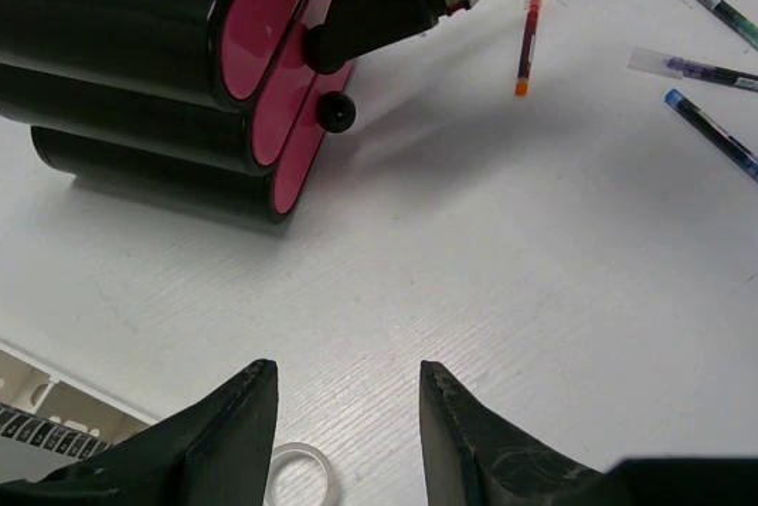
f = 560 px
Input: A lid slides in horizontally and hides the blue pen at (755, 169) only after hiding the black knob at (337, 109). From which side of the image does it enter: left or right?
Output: left
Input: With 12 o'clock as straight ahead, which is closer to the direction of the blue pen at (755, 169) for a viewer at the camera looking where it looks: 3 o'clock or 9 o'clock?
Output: 3 o'clock
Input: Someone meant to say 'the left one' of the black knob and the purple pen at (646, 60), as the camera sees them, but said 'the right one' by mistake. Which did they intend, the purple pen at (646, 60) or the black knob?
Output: the black knob
